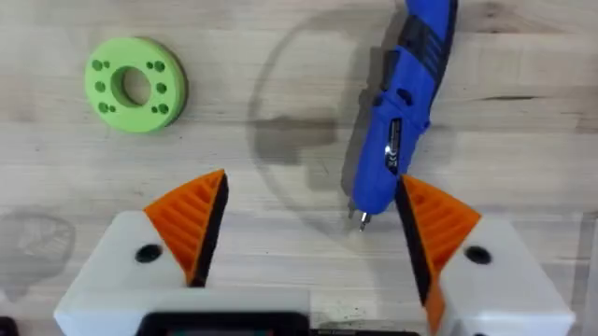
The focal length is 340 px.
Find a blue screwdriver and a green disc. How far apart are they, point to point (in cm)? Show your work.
Blue screwdriver: pixel (416, 61), depth: about 28.4 cm
Green disc: pixel (125, 52), depth: about 30.6 cm
Offset in the image plane: about 25.4 cm
Depth offset = 30.6 - 28.4 = 2.2 cm
Total distance = sqrt(offset in the image plane^2 + depth offset^2) = sqrt(25.4^2 + 2.2^2) = 25.5 cm
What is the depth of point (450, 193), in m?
0.355
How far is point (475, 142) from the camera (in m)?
0.339
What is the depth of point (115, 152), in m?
0.355
